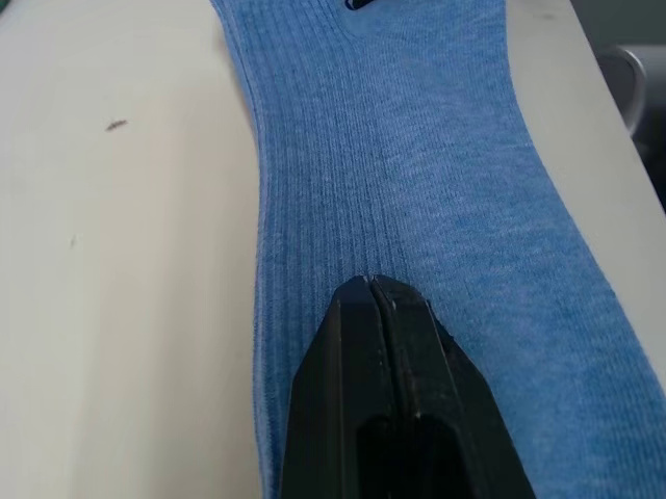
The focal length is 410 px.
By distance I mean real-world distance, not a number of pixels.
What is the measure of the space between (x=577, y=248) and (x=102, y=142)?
0.465 ft

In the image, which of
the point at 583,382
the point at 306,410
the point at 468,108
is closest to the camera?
the point at 306,410

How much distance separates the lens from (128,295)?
0.349 ft

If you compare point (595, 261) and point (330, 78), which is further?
point (330, 78)

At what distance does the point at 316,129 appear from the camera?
117mm

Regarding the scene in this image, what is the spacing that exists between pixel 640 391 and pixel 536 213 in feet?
0.14

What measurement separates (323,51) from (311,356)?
100 millimetres

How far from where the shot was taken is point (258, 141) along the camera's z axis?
4.60 inches

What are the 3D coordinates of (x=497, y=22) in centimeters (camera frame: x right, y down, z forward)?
(5.3, -7.2, 12.9)

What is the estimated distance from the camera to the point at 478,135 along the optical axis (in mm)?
113

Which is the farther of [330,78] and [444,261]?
[330,78]

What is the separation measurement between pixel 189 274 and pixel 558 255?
0.09m

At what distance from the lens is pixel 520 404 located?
83mm

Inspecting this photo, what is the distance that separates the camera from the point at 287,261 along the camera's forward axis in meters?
0.10

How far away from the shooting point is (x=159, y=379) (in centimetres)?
9.5

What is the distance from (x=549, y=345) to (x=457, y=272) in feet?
0.08

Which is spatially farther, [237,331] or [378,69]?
[378,69]

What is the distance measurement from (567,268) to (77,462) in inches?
4.69

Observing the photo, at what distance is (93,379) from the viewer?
0.10 metres

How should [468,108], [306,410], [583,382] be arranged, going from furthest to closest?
[468,108]
[583,382]
[306,410]

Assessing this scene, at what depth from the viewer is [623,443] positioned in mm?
78

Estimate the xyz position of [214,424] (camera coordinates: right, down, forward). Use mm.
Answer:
(-25, 38, 88)

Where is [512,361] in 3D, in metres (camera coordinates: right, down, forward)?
(0.038, 0.024, 0.086)
